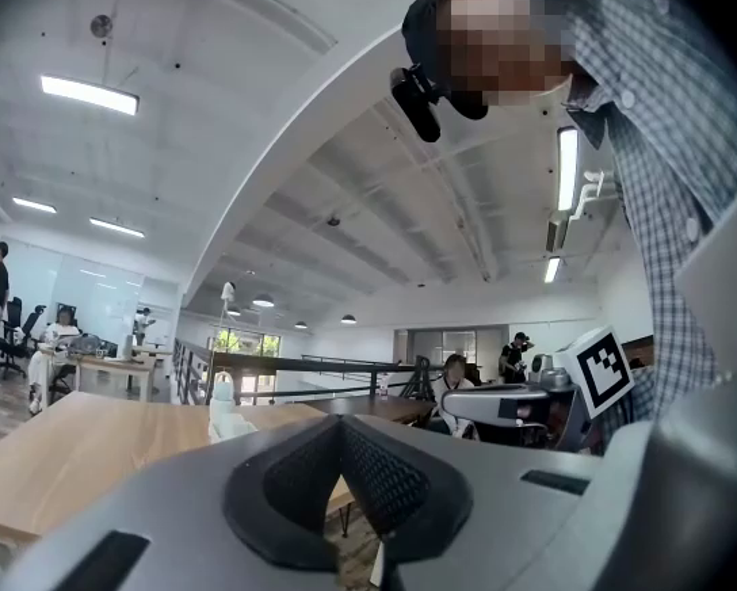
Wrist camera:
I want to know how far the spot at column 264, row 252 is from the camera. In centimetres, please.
Looks like 472.1 centimetres.
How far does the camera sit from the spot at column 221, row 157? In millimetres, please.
Somewhere near 2295 millimetres.
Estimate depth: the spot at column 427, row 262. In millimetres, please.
4999 millimetres or so.
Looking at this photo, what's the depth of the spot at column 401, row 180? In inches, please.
Its depth is about 114.0 inches.
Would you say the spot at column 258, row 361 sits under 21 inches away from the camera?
no
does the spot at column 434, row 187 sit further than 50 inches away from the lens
yes
